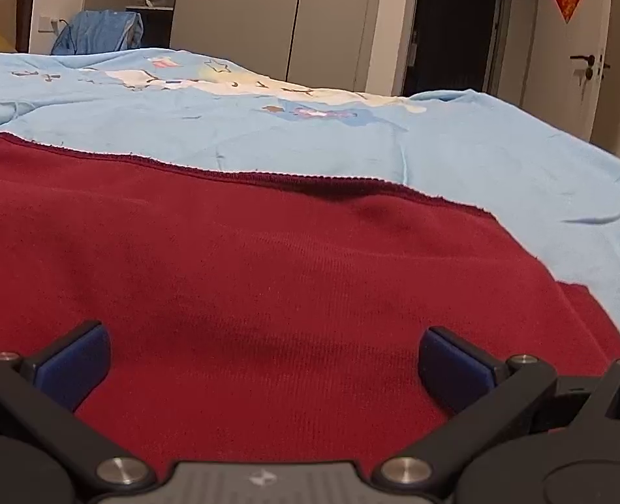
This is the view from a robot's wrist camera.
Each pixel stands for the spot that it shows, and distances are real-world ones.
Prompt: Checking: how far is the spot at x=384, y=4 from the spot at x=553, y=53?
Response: About 3.3 feet.

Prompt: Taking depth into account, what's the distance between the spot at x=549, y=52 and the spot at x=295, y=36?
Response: About 4.8 feet.

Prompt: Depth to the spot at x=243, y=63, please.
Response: About 9.0 feet.

